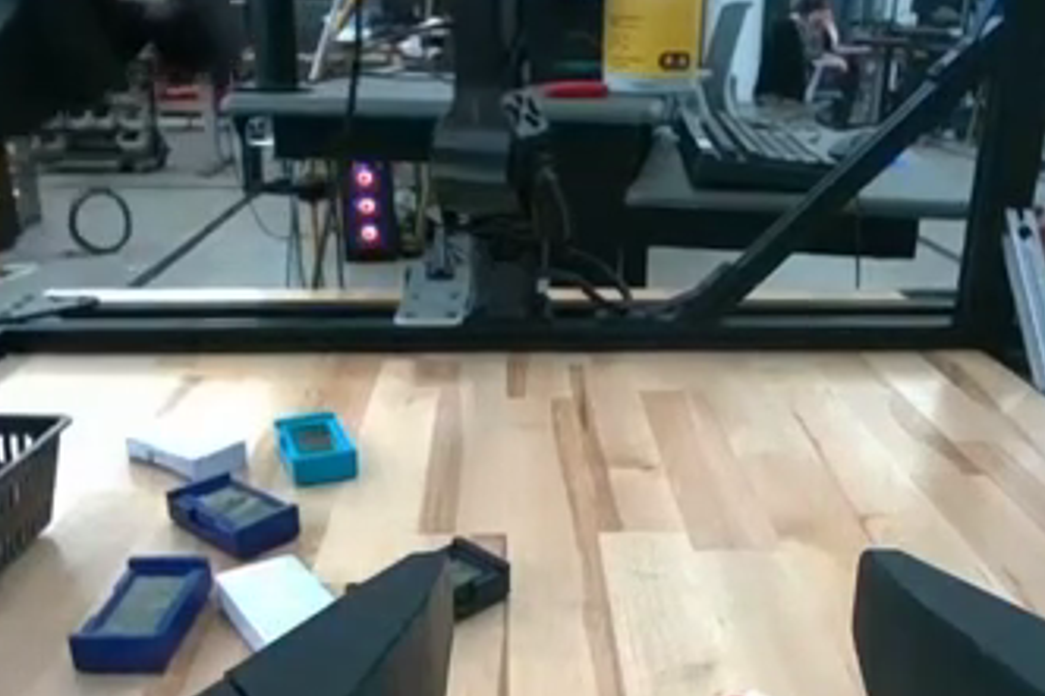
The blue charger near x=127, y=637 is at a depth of 38.4 cm.
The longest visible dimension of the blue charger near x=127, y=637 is 6.3 cm.
